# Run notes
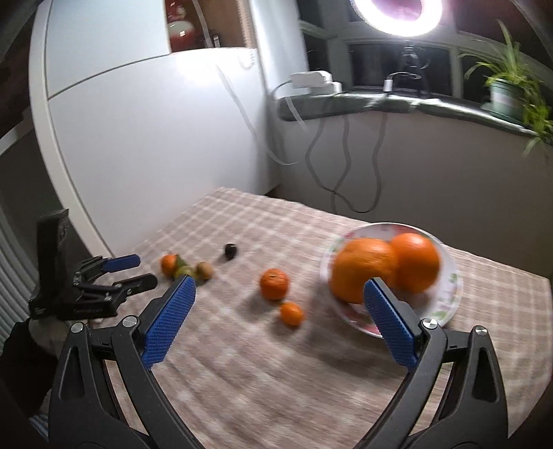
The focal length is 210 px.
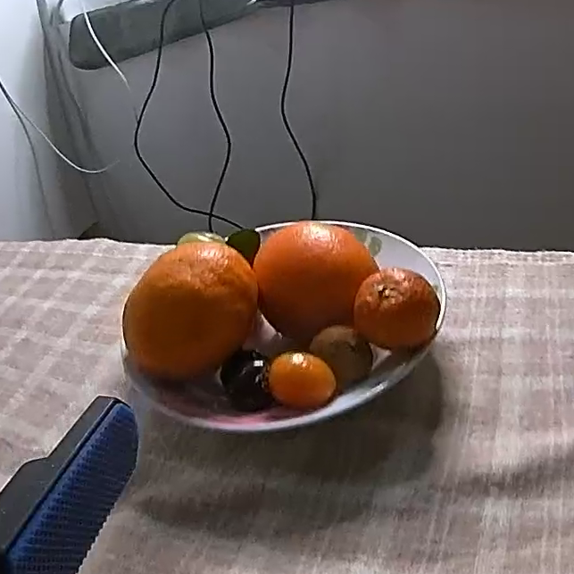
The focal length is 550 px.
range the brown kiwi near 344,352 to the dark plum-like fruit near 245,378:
1.8 inches
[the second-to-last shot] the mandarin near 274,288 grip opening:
1.4 inches
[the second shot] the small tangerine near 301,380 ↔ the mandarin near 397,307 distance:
2.1 inches
